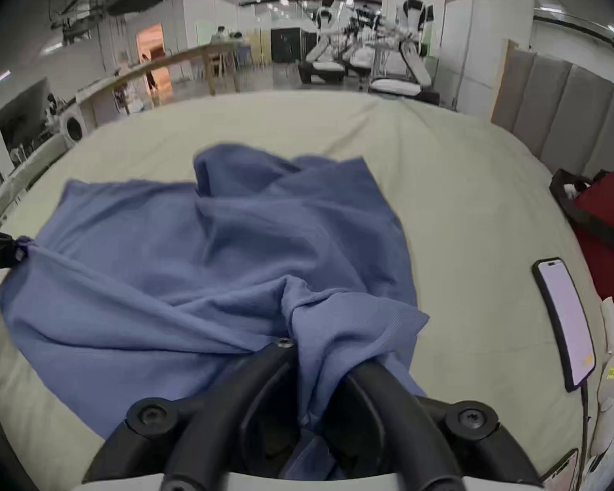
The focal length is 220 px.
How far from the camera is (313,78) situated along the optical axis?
266.7 cm

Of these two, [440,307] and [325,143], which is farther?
[325,143]

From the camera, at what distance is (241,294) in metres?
0.118

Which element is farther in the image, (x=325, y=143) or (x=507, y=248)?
(x=325, y=143)

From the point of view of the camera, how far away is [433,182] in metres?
0.256

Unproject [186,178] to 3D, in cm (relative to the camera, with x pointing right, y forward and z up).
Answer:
(-17.0, 26.9, 9.2)

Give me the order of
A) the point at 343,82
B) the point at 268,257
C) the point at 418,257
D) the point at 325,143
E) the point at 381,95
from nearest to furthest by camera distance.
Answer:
the point at 268,257 → the point at 418,257 → the point at 325,143 → the point at 381,95 → the point at 343,82

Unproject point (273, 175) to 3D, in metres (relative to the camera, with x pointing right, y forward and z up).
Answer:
(-0.034, 0.207, 0.069)

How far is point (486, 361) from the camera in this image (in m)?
0.114

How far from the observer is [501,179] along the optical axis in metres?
0.270

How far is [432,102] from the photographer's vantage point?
154.1 centimetres

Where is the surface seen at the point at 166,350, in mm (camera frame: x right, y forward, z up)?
(-87, 108, -65)

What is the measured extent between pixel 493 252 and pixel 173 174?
0.427m

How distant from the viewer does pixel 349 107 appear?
0.481 metres

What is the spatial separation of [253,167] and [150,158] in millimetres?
291

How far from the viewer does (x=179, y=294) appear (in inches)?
5.04

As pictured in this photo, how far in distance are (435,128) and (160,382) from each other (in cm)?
61.5

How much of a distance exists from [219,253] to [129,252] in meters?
0.098

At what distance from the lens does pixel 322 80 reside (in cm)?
268.5

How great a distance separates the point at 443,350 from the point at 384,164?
24.4 centimetres

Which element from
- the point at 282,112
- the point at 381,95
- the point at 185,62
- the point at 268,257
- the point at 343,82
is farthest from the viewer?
the point at 185,62

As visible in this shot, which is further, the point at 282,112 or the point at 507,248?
the point at 282,112

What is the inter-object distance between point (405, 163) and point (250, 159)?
0.719 ft
